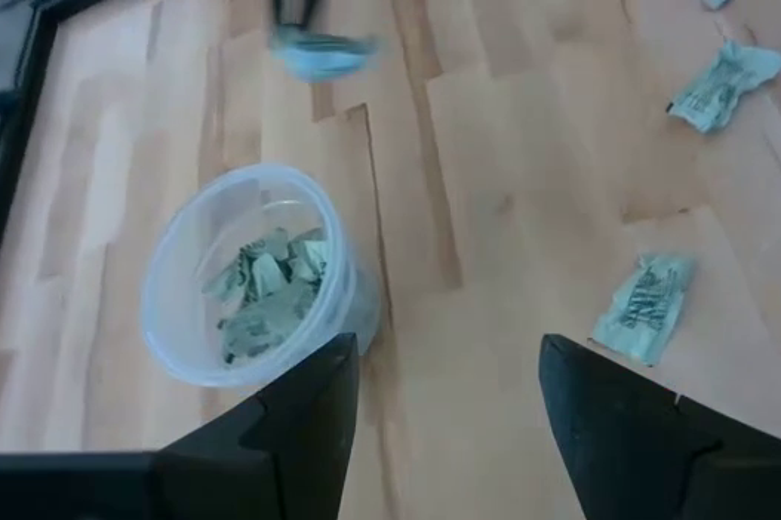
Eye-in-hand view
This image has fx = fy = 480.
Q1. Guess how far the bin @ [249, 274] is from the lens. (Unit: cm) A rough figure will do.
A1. 25 centimetres

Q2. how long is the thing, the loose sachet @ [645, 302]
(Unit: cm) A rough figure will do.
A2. 5 centimetres

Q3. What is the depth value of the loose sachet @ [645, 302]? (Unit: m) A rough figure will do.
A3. 0.23 metres

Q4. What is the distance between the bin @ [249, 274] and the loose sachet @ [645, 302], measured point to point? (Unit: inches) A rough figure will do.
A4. 8 inches

